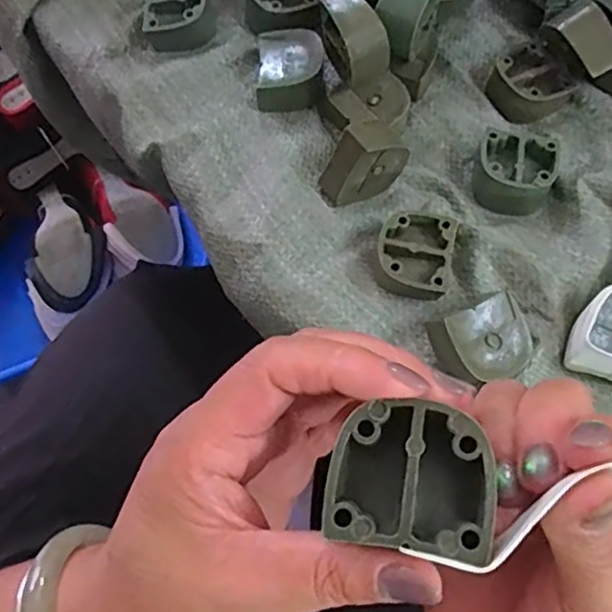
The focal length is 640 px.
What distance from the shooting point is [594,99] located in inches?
15.57

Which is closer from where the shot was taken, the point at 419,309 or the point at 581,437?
the point at 581,437

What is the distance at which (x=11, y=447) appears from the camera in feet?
1.371

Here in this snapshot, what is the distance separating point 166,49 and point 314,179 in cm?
14.2

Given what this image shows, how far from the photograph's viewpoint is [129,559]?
191 millimetres

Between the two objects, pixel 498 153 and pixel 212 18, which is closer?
pixel 498 153

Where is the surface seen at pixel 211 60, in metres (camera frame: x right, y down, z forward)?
(-0.060, -0.156, 0.407)

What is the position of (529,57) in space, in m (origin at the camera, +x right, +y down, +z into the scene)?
(0.137, -0.153, 0.394)

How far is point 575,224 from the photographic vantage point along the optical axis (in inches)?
13.98

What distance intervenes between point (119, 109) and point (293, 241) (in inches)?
5.66

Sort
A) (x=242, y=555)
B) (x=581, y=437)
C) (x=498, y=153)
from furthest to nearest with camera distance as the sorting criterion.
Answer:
1. (x=498, y=153)
2. (x=242, y=555)
3. (x=581, y=437)

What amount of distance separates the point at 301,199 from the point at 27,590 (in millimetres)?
234

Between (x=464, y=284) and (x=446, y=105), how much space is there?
0.121 meters

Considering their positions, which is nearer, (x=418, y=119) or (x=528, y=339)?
(x=528, y=339)

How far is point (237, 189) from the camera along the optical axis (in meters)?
0.379

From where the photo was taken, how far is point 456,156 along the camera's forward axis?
39.0 centimetres

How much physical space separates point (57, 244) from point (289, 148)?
27.55 inches

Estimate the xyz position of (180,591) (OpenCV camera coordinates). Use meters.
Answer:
(-0.036, 0.083, 0.186)

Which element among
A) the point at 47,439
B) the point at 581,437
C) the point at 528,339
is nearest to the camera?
the point at 581,437

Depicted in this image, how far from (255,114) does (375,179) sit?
0.298ft

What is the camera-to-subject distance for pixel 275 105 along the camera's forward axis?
39.2cm

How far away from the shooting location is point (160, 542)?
0.189 metres

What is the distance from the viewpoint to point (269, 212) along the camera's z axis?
36.4 centimetres
